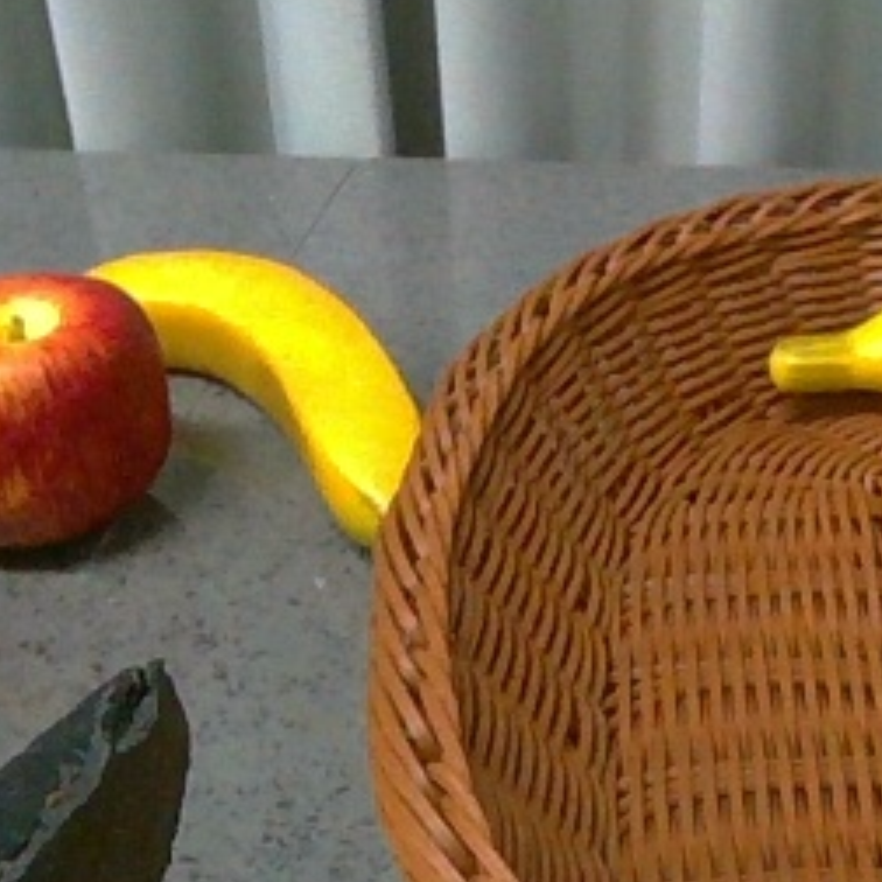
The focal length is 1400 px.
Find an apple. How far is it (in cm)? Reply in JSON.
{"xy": [26, 379], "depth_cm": 35.1}
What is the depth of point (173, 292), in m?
0.44
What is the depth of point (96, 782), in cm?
8.4
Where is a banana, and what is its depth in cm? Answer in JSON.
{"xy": [246, 320], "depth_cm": 42.1}
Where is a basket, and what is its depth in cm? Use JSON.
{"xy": [806, 852], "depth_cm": 27.5}
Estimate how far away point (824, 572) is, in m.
0.35
